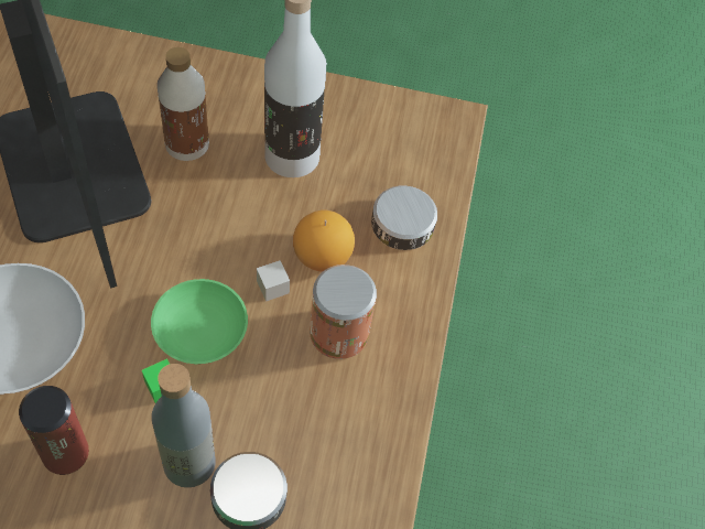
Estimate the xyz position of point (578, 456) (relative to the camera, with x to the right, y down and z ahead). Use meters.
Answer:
(0.427, 0.363, 1.921)

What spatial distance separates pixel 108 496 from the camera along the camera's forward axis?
45.06 inches

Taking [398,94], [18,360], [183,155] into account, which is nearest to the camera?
[18,360]

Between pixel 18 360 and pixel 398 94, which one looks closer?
pixel 18 360

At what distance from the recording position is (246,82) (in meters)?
1.47

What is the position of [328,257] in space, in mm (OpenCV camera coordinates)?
(-29, -9, 1266)

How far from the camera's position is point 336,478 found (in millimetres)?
1175

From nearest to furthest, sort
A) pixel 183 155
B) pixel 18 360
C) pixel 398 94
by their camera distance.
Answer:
pixel 18 360 → pixel 183 155 → pixel 398 94

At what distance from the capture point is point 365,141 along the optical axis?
4.701 ft

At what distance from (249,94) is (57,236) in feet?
1.14

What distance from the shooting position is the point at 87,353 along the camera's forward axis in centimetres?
123.4

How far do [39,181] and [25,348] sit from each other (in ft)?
0.80

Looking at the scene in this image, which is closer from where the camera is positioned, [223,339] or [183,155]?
[223,339]

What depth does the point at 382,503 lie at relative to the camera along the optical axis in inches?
45.81

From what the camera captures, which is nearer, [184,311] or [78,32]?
[184,311]

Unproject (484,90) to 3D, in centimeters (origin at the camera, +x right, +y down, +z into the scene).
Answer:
(30.8, -40.5, 237.7)

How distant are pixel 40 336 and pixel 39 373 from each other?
0.05 meters

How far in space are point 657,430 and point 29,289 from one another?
4.087 feet

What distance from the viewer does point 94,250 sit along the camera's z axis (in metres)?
1.31

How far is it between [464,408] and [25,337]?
964 millimetres

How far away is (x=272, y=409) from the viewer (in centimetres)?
121.3

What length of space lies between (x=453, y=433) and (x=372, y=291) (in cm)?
81.8

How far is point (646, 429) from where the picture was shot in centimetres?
196.0
